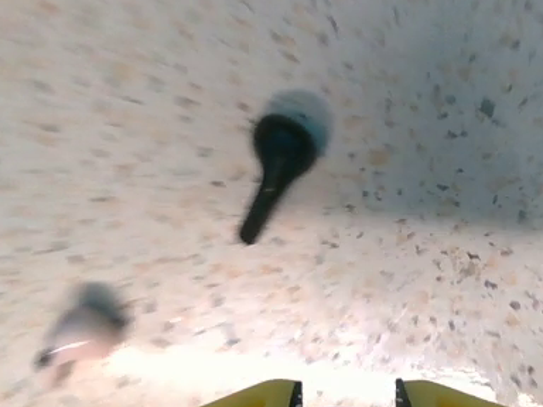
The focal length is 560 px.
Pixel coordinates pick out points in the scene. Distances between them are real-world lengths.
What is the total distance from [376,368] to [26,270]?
0.100m

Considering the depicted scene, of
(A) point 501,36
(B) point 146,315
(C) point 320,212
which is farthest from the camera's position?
(B) point 146,315

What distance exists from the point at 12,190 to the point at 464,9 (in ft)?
0.409

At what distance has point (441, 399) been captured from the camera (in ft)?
0.255

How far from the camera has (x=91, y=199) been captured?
0.152 m

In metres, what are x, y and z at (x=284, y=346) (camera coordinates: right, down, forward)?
(0.004, 0.037, 0.145)

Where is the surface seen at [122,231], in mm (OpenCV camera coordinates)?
(-39, 7, 151)

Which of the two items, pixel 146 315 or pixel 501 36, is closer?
pixel 501 36

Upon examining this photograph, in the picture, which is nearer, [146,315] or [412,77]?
[412,77]

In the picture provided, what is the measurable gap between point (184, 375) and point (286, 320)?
35mm

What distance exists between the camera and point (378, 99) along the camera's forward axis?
12.5cm

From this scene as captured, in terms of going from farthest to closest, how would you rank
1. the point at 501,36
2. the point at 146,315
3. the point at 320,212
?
the point at 146,315 → the point at 320,212 → the point at 501,36

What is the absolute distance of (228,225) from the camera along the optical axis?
142 millimetres

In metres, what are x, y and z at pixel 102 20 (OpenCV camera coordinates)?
(-0.041, -0.044, 0.140)

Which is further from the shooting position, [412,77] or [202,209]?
[202,209]

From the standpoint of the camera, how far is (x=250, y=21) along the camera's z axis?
0.129m

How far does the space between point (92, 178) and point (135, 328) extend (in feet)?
0.138

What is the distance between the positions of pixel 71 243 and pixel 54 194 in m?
0.014

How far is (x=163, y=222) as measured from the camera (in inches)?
5.80

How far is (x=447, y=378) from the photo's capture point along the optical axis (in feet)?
0.442

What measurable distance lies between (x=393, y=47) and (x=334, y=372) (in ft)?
0.271

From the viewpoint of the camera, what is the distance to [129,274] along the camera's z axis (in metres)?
0.153

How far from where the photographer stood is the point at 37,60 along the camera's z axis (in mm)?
147
